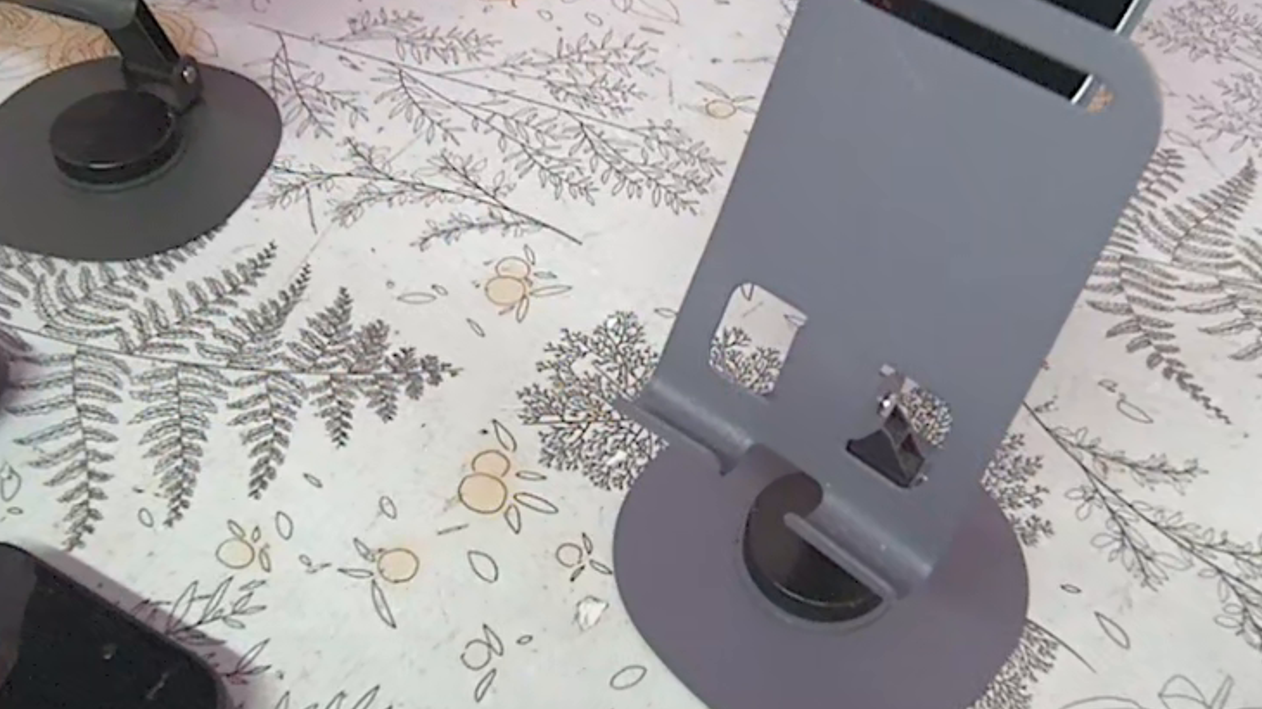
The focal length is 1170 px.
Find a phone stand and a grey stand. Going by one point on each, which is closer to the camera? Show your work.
Phone stand: pixel (917, 353), depth ≈ 18.3 cm
Grey stand: pixel (121, 151), depth ≈ 31.0 cm
Comparison: 18.3 < 31.0
Closer: phone stand
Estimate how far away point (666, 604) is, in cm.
23.8
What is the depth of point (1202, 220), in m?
0.32
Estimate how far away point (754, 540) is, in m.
0.24
